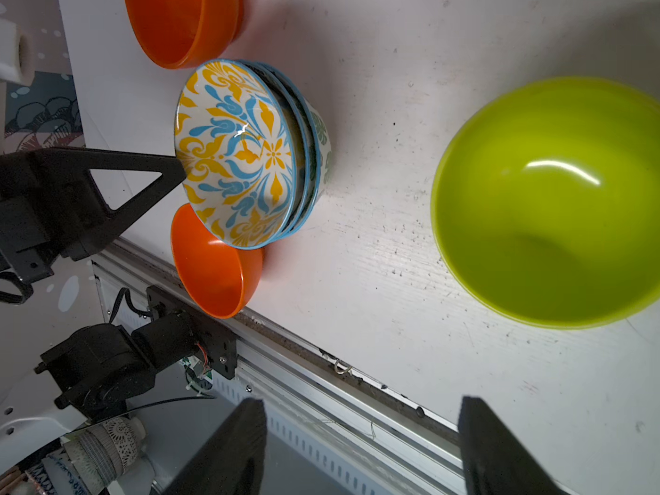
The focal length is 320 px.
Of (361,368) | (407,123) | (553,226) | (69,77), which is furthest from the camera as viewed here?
(69,77)

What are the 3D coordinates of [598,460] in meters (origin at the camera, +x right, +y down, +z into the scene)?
(0.187, 0.138, 0.208)

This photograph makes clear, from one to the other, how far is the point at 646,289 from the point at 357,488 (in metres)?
0.35

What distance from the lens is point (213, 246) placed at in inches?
14.06

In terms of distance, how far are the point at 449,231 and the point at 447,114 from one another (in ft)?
0.27

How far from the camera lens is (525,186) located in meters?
0.18

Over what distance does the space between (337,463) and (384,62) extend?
391 millimetres

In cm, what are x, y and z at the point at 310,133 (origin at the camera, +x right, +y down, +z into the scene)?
(-1.2, -7.0, 20.8)

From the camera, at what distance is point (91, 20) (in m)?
0.43

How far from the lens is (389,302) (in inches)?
10.82

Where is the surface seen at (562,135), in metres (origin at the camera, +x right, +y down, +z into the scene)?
(0.123, -0.055, 0.153)

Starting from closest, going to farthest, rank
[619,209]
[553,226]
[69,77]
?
1. [619,209]
2. [553,226]
3. [69,77]

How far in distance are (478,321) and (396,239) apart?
0.277 feet

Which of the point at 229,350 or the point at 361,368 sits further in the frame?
the point at 229,350

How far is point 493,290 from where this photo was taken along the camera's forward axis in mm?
170

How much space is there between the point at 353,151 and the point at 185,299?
339 millimetres

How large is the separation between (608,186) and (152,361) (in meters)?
0.48

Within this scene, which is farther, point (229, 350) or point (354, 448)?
point (229, 350)

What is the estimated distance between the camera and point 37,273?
0.633ft

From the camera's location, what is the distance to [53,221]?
0.666 feet

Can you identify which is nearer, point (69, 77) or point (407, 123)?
point (407, 123)

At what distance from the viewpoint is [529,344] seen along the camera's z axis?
0.702ft

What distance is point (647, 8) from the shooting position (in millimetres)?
136
